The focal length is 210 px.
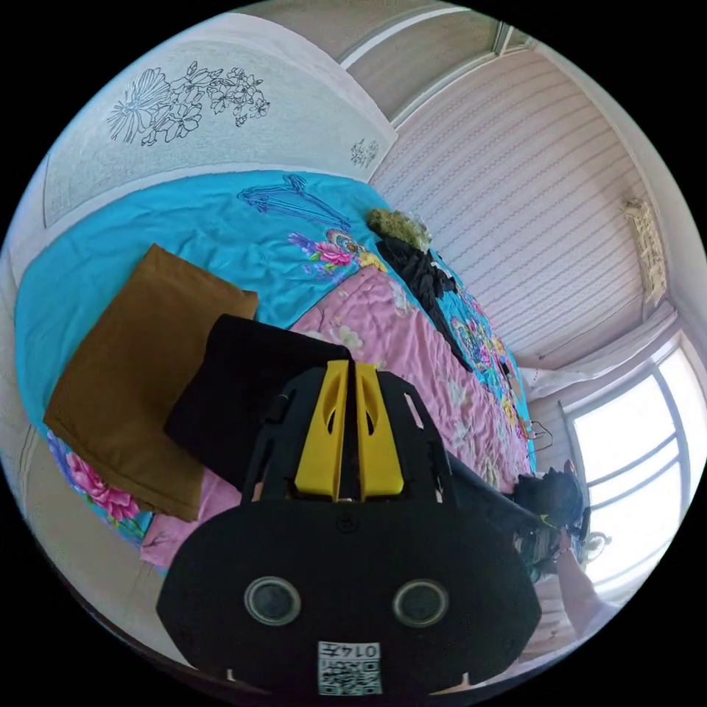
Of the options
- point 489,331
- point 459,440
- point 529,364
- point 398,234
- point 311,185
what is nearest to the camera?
point 459,440

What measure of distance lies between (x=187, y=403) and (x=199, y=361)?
0.060m

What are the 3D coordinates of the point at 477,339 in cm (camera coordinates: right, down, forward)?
(79.1, -12.9, 120.9)

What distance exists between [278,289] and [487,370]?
118.6 cm

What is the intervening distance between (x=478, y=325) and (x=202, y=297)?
162.6cm

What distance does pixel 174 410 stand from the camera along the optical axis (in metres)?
0.189

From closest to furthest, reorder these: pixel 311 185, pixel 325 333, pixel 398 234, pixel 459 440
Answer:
pixel 325 333 < pixel 459 440 < pixel 311 185 < pixel 398 234

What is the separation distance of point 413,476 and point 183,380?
0.283 metres

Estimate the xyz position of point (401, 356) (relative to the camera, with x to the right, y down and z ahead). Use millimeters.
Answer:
(122, -10, 551)

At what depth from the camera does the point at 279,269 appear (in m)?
0.439

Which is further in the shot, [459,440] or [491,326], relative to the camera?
[491,326]

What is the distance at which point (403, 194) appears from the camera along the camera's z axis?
1451 mm

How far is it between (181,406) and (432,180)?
82.22 inches

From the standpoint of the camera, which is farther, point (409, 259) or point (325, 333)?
point (409, 259)

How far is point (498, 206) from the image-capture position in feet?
3.954

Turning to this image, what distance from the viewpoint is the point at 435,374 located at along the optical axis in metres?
0.628

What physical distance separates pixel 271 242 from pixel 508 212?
194.3cm

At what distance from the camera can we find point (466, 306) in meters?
1.408

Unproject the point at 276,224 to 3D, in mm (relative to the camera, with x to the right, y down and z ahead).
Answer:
(-231, -390, 500)

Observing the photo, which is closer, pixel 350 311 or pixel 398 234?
pixel 350 311

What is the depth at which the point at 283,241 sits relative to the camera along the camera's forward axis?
1.579ft

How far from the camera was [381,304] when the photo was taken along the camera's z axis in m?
0.623

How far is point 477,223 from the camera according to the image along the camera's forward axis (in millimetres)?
1385
